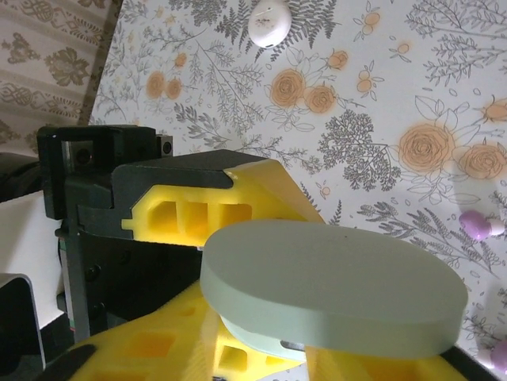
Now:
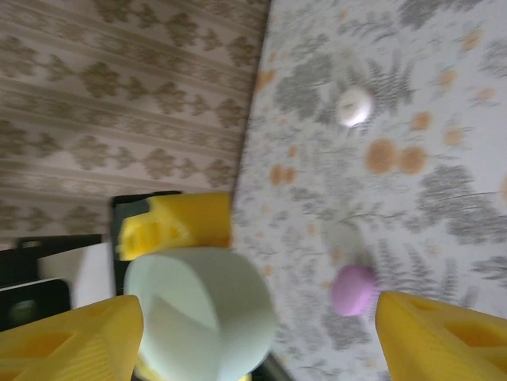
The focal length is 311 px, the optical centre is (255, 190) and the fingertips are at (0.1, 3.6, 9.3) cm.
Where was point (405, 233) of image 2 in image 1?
[302, 172]
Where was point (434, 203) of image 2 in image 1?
[336, 147]
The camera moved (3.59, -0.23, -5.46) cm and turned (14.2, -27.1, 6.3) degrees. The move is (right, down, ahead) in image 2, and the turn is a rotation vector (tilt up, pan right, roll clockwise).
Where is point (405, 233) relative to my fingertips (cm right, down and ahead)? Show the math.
Same point in image 1: (302, 172)
Lens distortion: small
Without the rotation = (302, 172) rotated by (-14.2, 27.1, -6.3) degrees = (483, 240)
Parallax in x = 483 - 405 = 78 px
Pixels from centre = 483 - 255 = 228 px
Depth = (focal length * move right - pixels from centre * move ahead) / parallax = (311 * 3.59 - 228 * (-5.46)) / 78 = (1116.49 - (-1244.88)) / 78 = 2361.37 / 78 = 30.3 cm
Right of the camera = (x - centre x) * depth / focal length = (405 - 255) * 30.3 / 311 = 14.6 cm
Down from the camera = (y - centre y) * depth / focal length = (233 - 190) * 30.3 / 311 = 4.2 cm
From the fingertips = (right, down, depth) - fingertips = (14.6, 4.2, 30.3) - (0.1, 3.6, 9.3) = (14.5, 0.6, 21.0) cm
If I closed now, would that point be between the fingertips? no
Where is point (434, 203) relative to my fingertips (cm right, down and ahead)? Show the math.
Same point in image 1: (336, 147)
Lens distortion: small
Without the rotation = (336, 147) rotated by (-14.2, 27.1, -6.3) degrees = (528, 204)
Parallax in x = 528 - 434 = 94 px
Pixels from centre = 528 - 255 = 273 px
Depth = (focal length * move right - pixels from centre * move ahead) / parallax = (311 * 3.59 - 273 * (-5.46)) / 94 = (1116.49 - (-1490.58)) / 94 = 2607.07 / 94 = 27.7 cm
Right of the camera ≈ 16.1 cm
Down from the camera ≈ 1.2 cm
From the fingertips = (right, down, depth) - fingertips = (16.1, 1.2, 27.7) - (0.1, 3.6, 9.3) = (16.0, -2.4, 18.4) cm
If I closed now, would that point be between the fingertips? no
